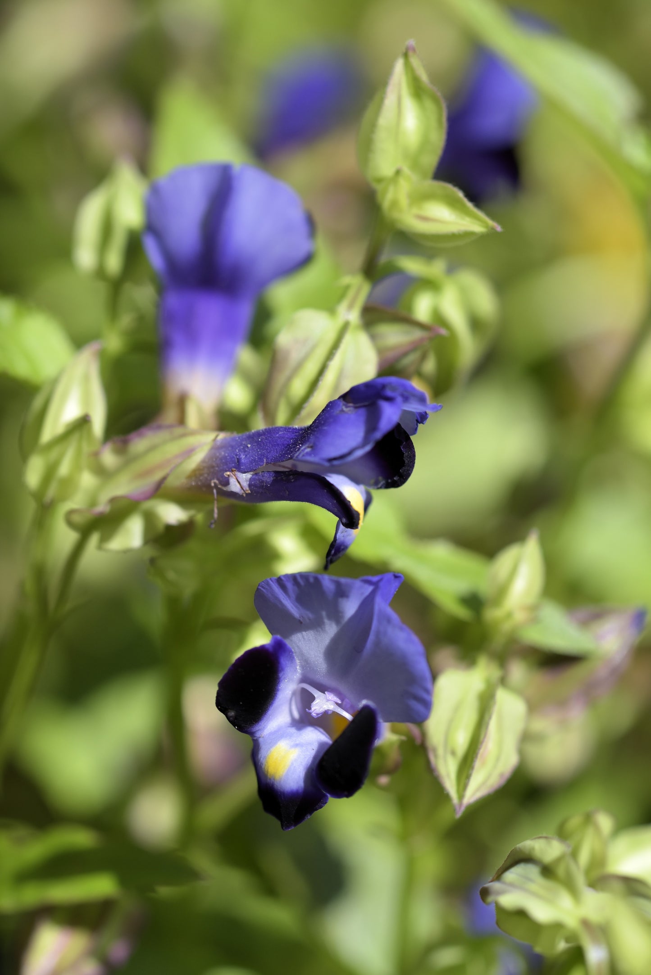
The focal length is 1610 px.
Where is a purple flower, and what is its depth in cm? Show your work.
Position in the image: (266, 462)
Edge pixels: (70, 512), (436, 406)
Apparent size = √((436 − 70)² + (512 − 406)²) = 381 px
Actual size ≈ 4.2 cm
Depth = focal length × actual size / apparent size = 1610 × 4.2 / 381 = 17.7 cm
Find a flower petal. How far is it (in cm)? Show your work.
Position in the image: (351, 639)
Edge pixels: (266, 580), (430, 701)
Apparent size = √((430 − 266)² + (701 − 580)²) = 204 px
Actual size ≈ 2.1 cm
Depth = focal length × actual size / apparent size = 1610 × 2.1 / 204 = 16.6 cm
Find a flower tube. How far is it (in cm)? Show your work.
Position in the image: (217, 268)
Edge pixels: (179, 416), (240, 167)
Apparent size = √((240 − 179)² + (416 − 167)²) = 256 px
Actual size ≈ 3.3 cm
Depth = focal length × actual size / apparent size = 1610 × 3.3 / 256 = 20.8 cm
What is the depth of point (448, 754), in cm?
19.0
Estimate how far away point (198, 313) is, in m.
0.206
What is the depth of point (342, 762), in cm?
16.5
